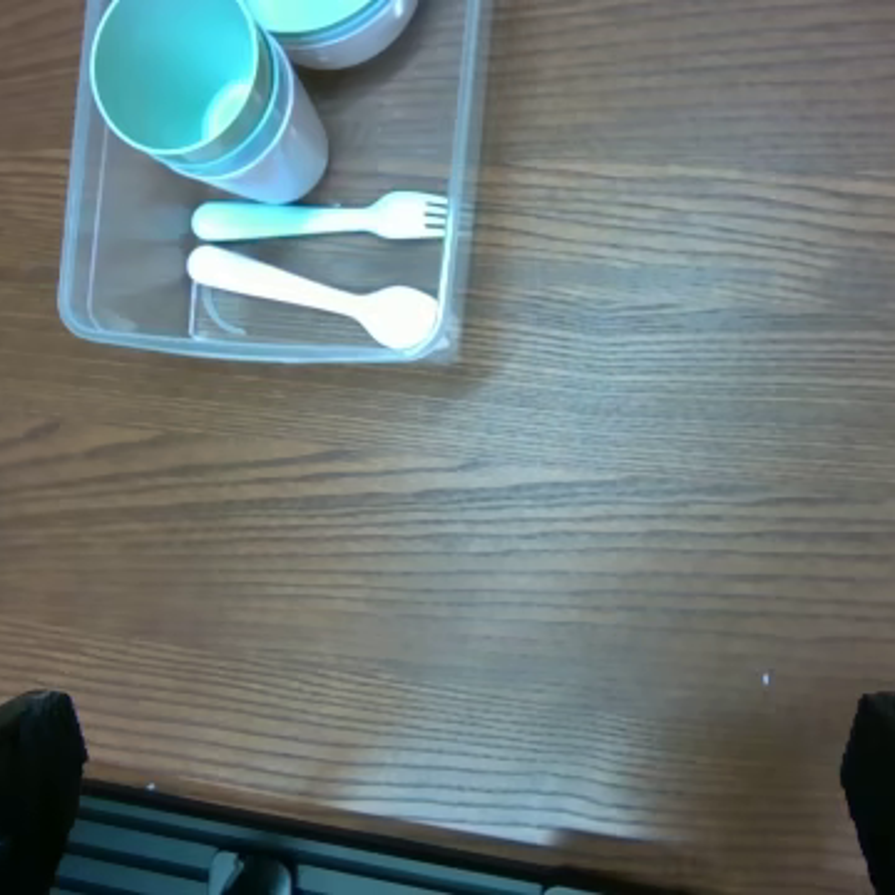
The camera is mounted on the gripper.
<question>Give the vertical distance between the gripper's pointing direction and the cup at x=200, y=98 in the hand-mounted camera view. Answer in metres. A rough figure will do. Positive means down.</question>
<answer>-0.06</answer>
<question>How far forward along the approach axis does the cup at x=200, y=98 sit relative to the gripper's fingertips (metres)? A rough figure will do.</question>
<answer>0.35</answer>
<question>offset fingertips→the white fork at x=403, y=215, gripper frame, all three axes
Answer in metres. A rough figure will do. Positive means right and down and forward.</question>
<answer>[-0.03, 0.00, 0.36]</answer>
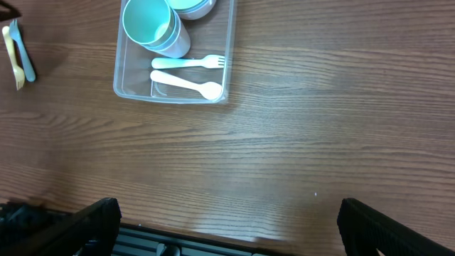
<question>Give the vertical distance between the gripper's pointing direction and the green cup in the hand-mounted camera view. Answer in metres. A rough figure will do. Count down as positive.</question>
<answer>-0.08</answer>
<question>How far forward along the approach axis does the green cup sit relative to the gripper's fingertips (metres)? A rough figure will do.</question>
<answer>0.33</answer>
<question>offset fingertips→the container at x=210, y=30, gripper frame, all three axes
Answer in metres. A rough figure will do. Count right and down and forward as positive.</question>
<answer>[-0.03, -0.06, 0.41]</answer>
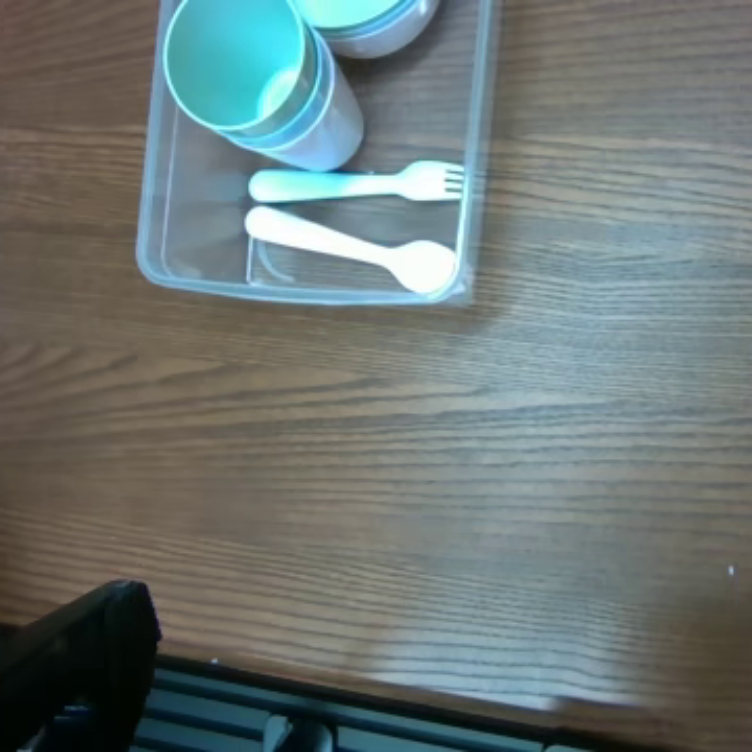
<question>Give the vertical distance between the gripper's pointing direction and the cup at x=255, y=82 in the hand-mounted camera view. Answer in metres. A rough figure will do. Use signs: + is down.</question>
<answer>-0.06</answer>
<question>How far forward along the approach axis does the white fork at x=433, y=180 sit relative to the gripper's fingertips (metres)? A rough figure will do.</question>
<answer>0.36</answer>
<question>offset fingertips→the container at x=423, y=92, gripper frame, all three axes
Answer in metres. A rough figure will do. Positive means right and down and forward.</question>
<answer>[-0.03, -0.05, 0.41]</answer>
